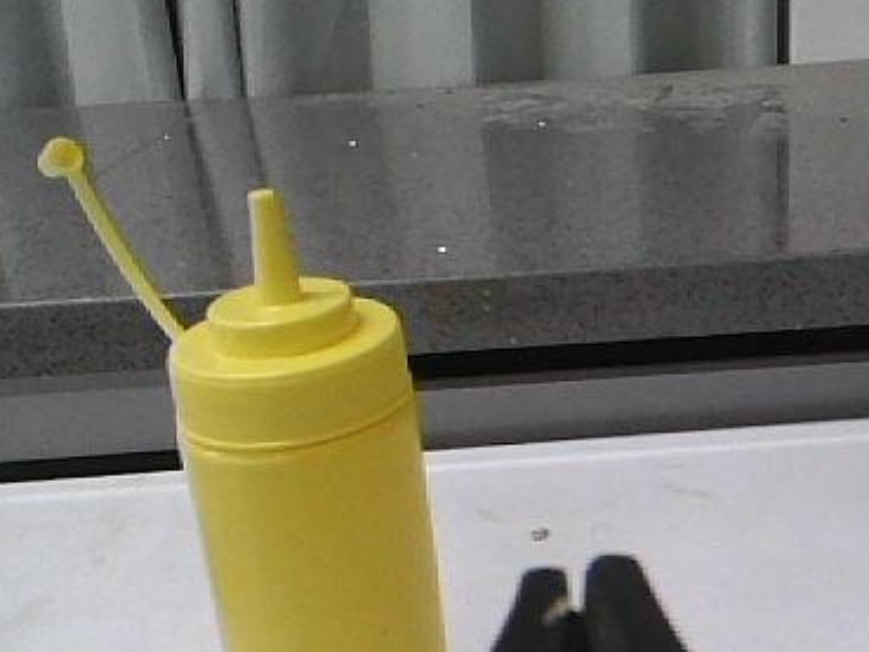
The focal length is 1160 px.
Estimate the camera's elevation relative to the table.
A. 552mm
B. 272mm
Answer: B
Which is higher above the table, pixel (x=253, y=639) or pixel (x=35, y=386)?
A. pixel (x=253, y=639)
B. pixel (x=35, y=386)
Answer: A
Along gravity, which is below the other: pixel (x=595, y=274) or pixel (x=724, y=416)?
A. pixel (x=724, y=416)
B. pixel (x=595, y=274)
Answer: A
